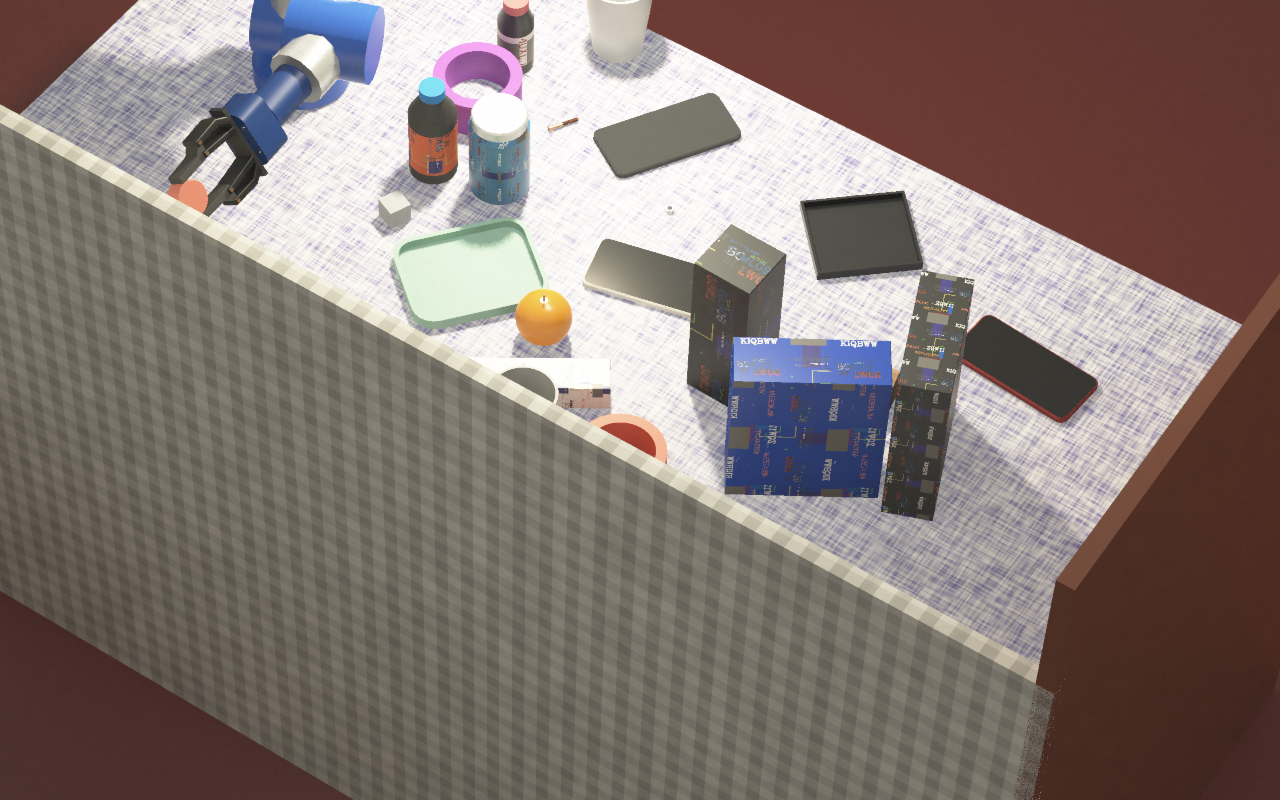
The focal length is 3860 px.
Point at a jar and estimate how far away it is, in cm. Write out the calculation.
Pixel: (499, 149)
Edge pixels: (499, 93), (499, 204)
Apparent size = 204 - 93 = 111 px
Physical size: about 13.1 cm
Depth = focal length * physical size / apparent size = 3860 * 13.1 / 111 = 455.5 cm
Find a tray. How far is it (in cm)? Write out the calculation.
Pixel: (861, 235)
Edge pixels: (807, 240), (914, 229)
Apparent size = sqrt((914 - 807)^2 + (240 - 229)^2) = 108 px
Physical size: about 12.3 cm
Depth = focal length * physical size / apparent size = 3860 * 12.3 / 108 = 439.6 cm
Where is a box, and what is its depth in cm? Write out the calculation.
Pixel: (807, 417)
Edge pixels: (727, 415), (887, 419)
Apparent size = sqrt((887 - 727)^2 + (419 - 415)^2) = 160 px
Physical size: about 16.8 cm
Depth = focal length * physical size / apparent size = 3860 * 16.8 / 160 = 405.3 cm
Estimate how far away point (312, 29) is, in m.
4.172
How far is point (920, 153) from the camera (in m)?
5.307
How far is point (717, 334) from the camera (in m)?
4.153
